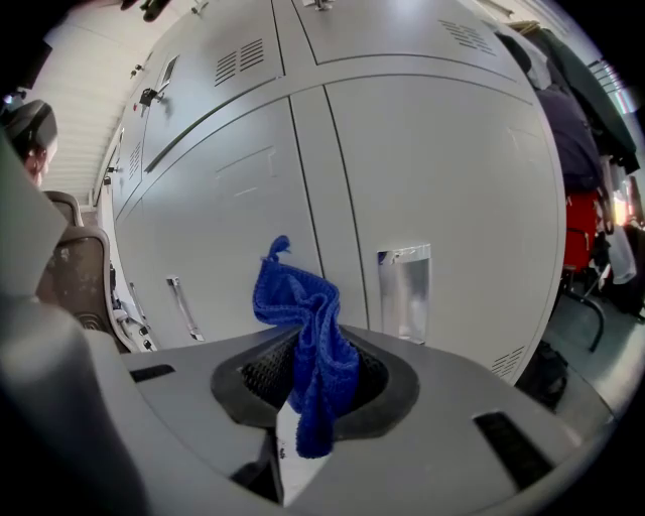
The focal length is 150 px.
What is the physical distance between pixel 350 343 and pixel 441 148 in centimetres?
15.3

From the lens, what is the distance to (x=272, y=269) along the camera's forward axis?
0.436 feet

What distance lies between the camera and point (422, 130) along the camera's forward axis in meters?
0.084

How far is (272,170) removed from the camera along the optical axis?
111mm

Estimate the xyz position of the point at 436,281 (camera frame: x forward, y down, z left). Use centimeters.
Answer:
(10.6, 2.1, -9.4)

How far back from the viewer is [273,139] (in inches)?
4.16

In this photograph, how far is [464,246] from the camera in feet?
0.316

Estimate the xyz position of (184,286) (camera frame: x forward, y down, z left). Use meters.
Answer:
(0.165, 0.043, 0.188)

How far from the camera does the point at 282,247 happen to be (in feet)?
0.404

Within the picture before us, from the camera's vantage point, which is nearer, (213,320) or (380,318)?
(380,318)

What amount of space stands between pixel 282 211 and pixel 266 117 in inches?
3.49

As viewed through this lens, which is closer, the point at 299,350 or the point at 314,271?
the point at 299,350

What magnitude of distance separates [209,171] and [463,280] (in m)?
0.258

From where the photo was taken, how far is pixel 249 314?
14.8 centimetres

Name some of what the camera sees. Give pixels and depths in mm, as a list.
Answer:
- cloth [302, 333]: 93 mm
- recessed handle [405, 292]: 113 mm
- grey locker doors [443, 171]: 88 mm

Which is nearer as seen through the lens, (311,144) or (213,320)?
(311,144)

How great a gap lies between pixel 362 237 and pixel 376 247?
1.3 centimetres

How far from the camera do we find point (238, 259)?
135 millimetres
